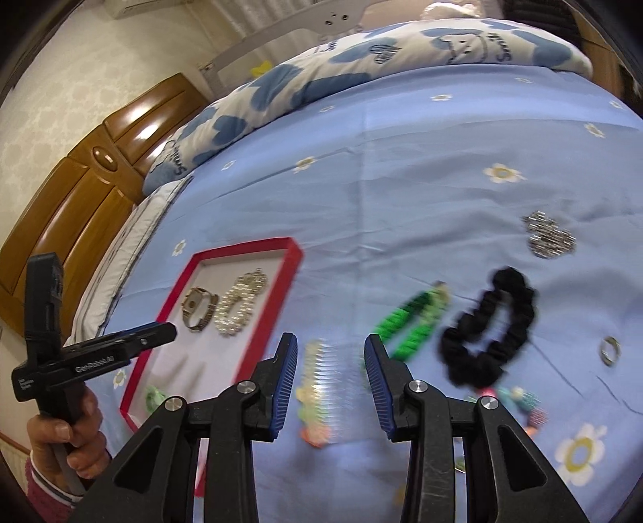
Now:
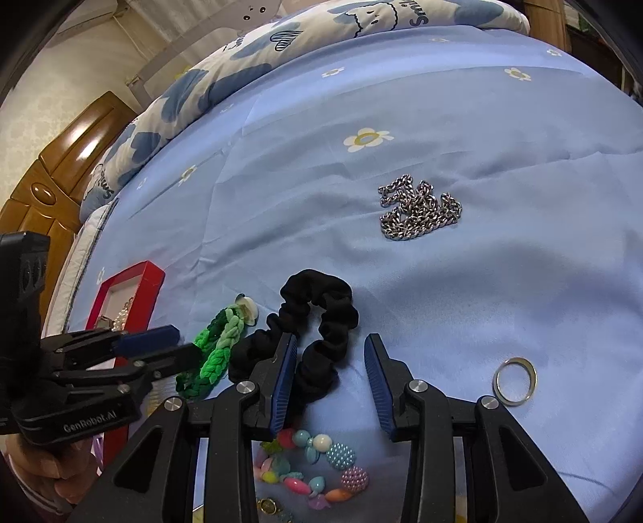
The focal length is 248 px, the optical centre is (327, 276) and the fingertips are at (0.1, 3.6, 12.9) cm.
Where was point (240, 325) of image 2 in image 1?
[439, 308]
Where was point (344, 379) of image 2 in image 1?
[525, 351]
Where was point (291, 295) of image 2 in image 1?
[499, 284]
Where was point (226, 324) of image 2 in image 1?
[426, 305]
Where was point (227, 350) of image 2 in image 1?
[431, 328]
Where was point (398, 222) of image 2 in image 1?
[539, 245]
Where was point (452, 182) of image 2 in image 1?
[568, 222]
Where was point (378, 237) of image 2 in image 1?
[529, 254]
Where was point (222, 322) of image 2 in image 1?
[422, 304]
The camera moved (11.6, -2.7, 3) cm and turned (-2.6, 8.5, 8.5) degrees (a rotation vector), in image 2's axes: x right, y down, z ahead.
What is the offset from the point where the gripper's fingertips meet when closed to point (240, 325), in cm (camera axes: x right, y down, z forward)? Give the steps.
In image 1: (439, 308)
Lens distortion: too large to triangulate
Depth by eye ~ 15.3 cm
Right of the camera ~ -5.7 cm
Down from the camera ~ 3.2 cm
Offset = (right, down, depth) - fingertips = (-5.7, 3.2, 15.3) - (0.1, 3.6, 12.9) = (-5.8, -0.4, 2.4) cm
Between the fingers? no
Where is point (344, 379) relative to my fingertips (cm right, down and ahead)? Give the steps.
In image 1: (525, 351)
Lens distortion: too large to triangulate
Depth by eye ~ 12.0 cm
Right of the camera ~ 0.9 cm
Down from the camera ~ 5.3 cm
Offset = (right, down, depth) - fingertips = (0.9, 5.3, 12.0) - (0.1, 3.6, 12.9) = (0.8, 1.7, -0.9) cm
Between the fingers? maybe
